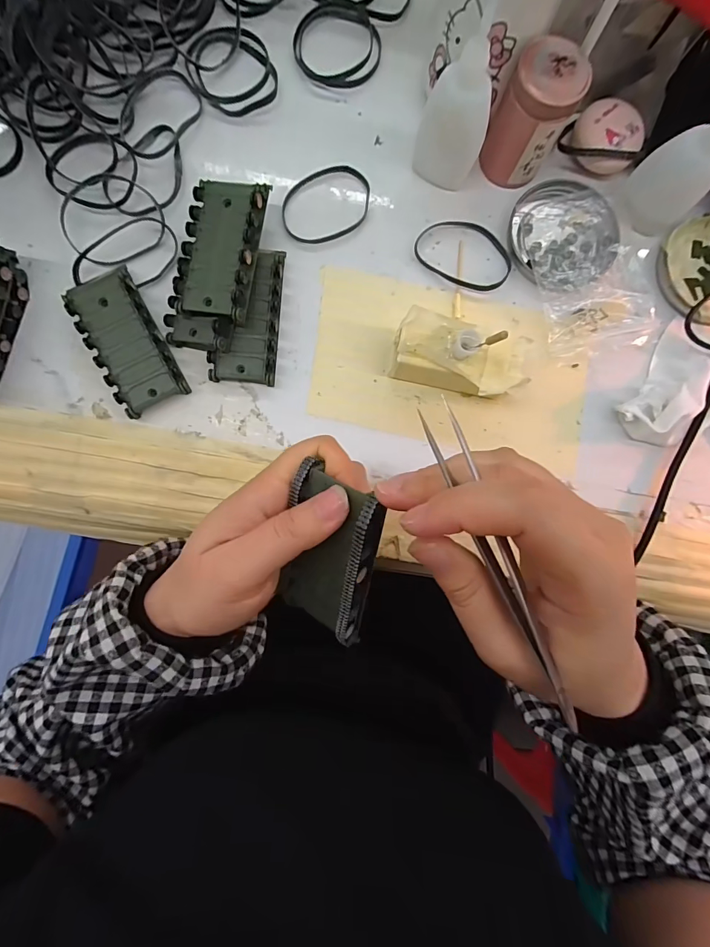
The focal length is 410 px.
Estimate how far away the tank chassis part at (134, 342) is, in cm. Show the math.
Endpoints: (90, 279), (157, 403)
Real span ≈ 9.3 cm
Apparent span = √((157 - 90)² + (403 - 279)²) = 141 px
Distance from the camera = focal length · real span / apparent span = 410 · 9.3 / 141 = 27.0 cm
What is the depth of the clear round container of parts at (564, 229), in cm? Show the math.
Endpoints: (563, 179), (563, 292)
Real span ≈ 8.1 cm
Apparent span = 292 - 179 = 113 px
Distance from the camera = focal length · real span / apparent span = 410 · 8.1 / 113 = 29.4 cm
